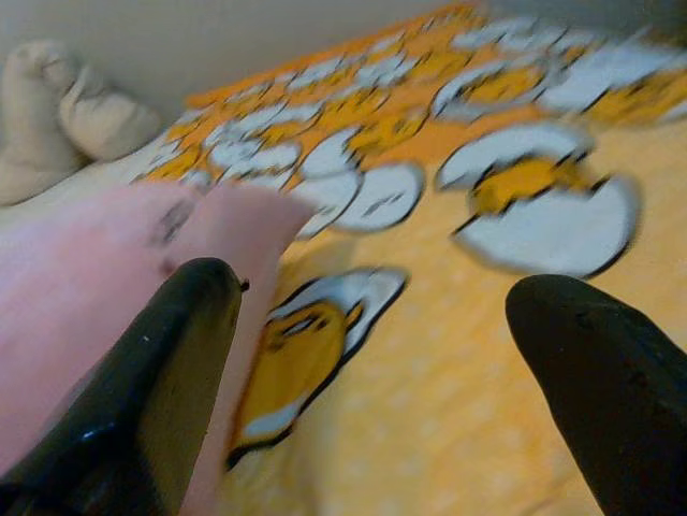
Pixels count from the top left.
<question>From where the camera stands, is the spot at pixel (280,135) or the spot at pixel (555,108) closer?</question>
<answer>the spot at pixel (555,108)</answer>
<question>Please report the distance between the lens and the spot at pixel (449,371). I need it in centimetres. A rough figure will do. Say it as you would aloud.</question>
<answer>twenty-six centimetres</answer>
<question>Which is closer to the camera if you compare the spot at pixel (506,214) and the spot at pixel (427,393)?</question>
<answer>the spot at pixel (427,393)</answer>
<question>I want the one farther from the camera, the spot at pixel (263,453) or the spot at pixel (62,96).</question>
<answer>the spot at pixel (62,96)</answer>
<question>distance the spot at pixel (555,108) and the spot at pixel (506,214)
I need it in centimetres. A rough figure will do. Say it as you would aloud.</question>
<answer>twenty centimetres</answer>
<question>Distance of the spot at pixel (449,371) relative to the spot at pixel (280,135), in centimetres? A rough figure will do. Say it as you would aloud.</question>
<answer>sixty centimetres</answer>
